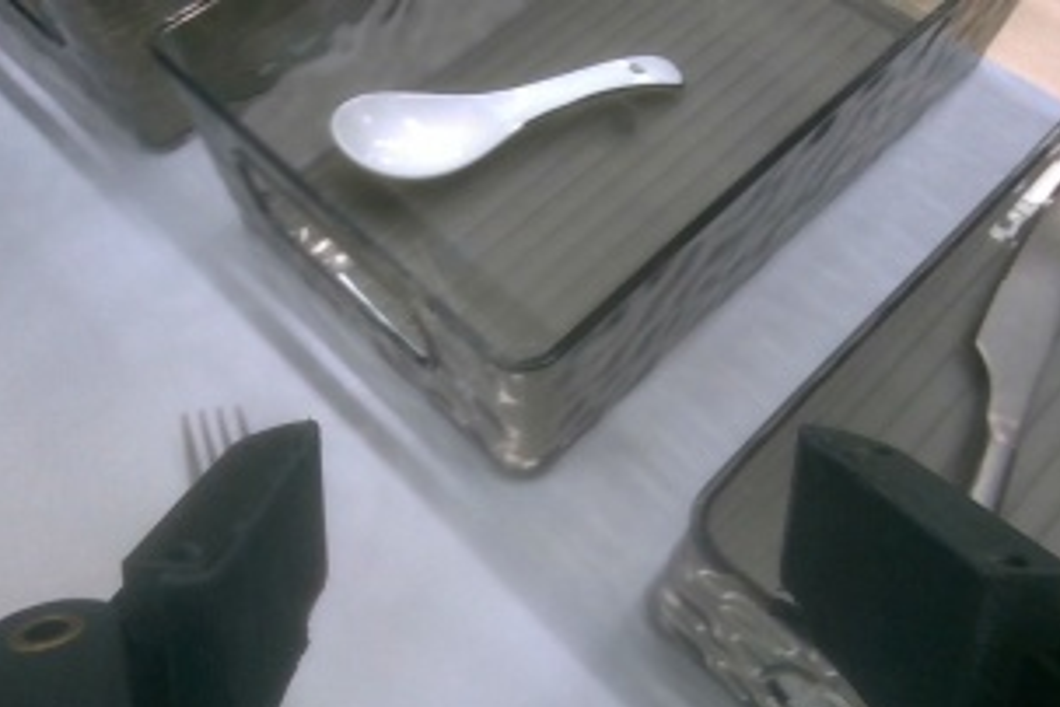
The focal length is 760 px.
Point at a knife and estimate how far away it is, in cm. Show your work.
Pixel: (1019, 327)
Edge pixels: (988, 310), (1055, 330)
Size in pixels = √((1055 - 988)² + (330 - 310)²) = 70 px
Real size ≈ 2.2 cm
Depth = focal length × real size / size in pixels = 760 × 2.2 / 70 = 23.9 cm
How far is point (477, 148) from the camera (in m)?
0.269
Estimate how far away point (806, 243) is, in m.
0.265
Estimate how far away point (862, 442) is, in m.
0.091
